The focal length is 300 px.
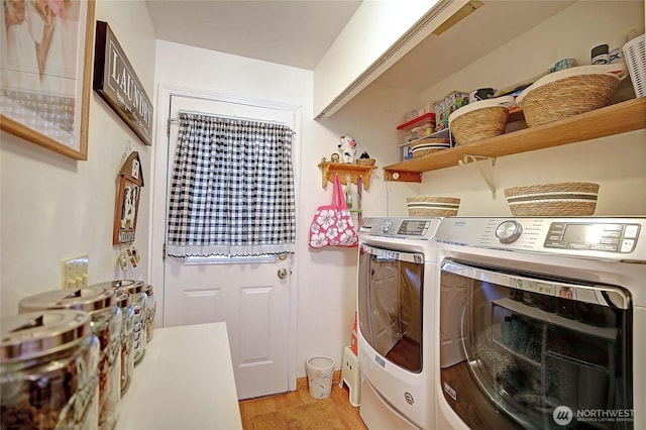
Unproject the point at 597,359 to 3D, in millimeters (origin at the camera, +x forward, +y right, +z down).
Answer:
(701, 648, 343)

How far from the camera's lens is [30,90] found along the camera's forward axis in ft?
1.86

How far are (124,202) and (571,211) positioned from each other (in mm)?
1653

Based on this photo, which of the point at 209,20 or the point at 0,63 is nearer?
the point at 0,63

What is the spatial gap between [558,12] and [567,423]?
1.86 m

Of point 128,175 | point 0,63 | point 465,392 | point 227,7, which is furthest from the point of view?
point 227,7

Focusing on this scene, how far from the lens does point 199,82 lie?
200 cm

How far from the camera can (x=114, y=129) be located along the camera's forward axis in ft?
3.69

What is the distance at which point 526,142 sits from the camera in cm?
149

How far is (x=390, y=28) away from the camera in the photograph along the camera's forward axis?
1273 millimetres

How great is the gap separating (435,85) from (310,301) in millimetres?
1961

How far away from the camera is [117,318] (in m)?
0.62

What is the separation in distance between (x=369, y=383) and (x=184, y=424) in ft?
3.90

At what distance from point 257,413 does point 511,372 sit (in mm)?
1614

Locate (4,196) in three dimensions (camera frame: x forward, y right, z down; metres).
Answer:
(0.54, -0.58, -0.03)

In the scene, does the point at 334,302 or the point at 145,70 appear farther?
the point at 334,302

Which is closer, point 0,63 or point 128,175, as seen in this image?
point 0,63

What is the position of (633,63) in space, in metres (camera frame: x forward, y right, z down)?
(1.06, 1.11, -0.55)

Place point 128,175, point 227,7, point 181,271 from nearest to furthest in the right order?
point 128,175 < point 227,7 < point 181,271

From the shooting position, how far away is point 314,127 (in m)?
2.25

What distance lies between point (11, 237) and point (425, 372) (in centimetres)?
135

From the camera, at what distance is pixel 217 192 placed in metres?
1.93

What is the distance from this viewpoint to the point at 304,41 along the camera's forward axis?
187cm
